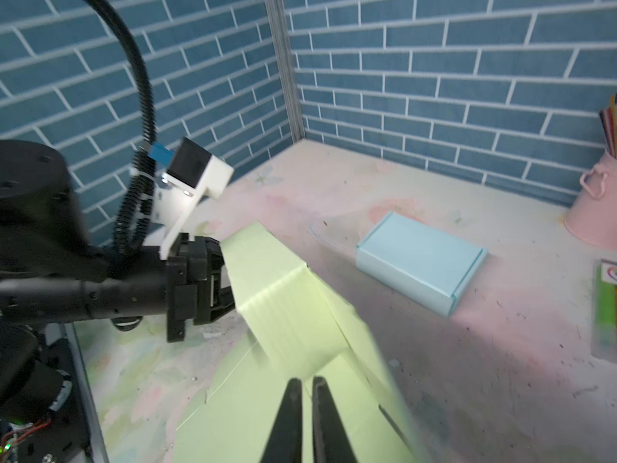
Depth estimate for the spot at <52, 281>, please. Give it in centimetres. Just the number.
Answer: 18.2
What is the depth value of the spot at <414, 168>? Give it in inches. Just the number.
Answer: 24.7
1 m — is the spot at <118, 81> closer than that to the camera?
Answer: Yes.
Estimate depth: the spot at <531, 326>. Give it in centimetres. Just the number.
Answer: 33.0
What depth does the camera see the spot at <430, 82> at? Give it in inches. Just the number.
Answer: 21.7
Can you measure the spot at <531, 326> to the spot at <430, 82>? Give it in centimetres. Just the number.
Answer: 45.3
